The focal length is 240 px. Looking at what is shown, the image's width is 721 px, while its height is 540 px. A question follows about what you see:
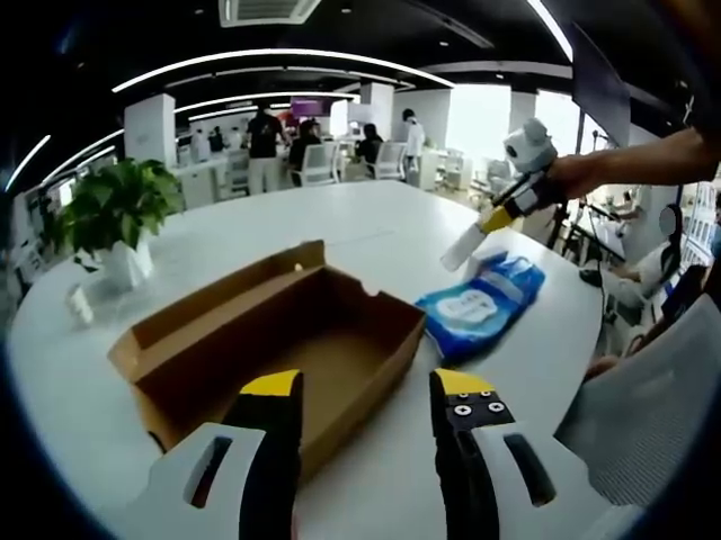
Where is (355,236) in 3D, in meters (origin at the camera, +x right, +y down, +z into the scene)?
(-0.034, -0.081, 0.607)

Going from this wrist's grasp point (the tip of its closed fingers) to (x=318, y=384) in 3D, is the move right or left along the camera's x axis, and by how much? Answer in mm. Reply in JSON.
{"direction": "left", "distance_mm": 57}

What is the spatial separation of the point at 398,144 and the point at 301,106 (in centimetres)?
147.5

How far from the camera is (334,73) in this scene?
445.2 centimetres

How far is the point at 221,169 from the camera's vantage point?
2538 millimetres

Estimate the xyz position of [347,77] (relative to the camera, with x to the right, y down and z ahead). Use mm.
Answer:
(-562, -5114, 4839)

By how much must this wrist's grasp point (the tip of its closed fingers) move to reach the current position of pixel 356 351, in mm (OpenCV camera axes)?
(-13, 59, 176)

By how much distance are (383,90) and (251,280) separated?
7142mm

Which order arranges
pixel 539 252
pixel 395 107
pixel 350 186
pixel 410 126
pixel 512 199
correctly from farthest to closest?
pixel 395 107, pixel 410 126, pixel 350 186, pixel 539 252, pixel 512 199

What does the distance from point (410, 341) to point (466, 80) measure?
639.2 cm

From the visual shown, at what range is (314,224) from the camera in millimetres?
665

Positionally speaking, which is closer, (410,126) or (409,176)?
(410,126)

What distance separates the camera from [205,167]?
225.7 centimetres

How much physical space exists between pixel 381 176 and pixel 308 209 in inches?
103.12

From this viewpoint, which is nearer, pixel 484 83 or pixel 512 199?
pixel 512 199

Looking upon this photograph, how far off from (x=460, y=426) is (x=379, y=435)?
0.187 metres

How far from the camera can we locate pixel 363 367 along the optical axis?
279mm

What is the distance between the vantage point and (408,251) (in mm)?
557

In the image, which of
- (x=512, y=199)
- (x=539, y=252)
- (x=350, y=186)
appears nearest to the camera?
(x=512, y=199)

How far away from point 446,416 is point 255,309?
0.231 meters

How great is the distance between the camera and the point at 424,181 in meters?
4.191

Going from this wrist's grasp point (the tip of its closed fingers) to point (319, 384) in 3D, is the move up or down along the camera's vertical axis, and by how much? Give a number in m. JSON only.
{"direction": "down", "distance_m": 0.086}

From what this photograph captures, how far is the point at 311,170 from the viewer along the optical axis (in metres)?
2.549

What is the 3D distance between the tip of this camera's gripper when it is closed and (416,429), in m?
0.162

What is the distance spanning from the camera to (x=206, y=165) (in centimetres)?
227.2

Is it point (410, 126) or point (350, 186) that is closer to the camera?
point (350, 186)

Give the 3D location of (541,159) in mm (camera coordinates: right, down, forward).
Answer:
(241, -153, 242)
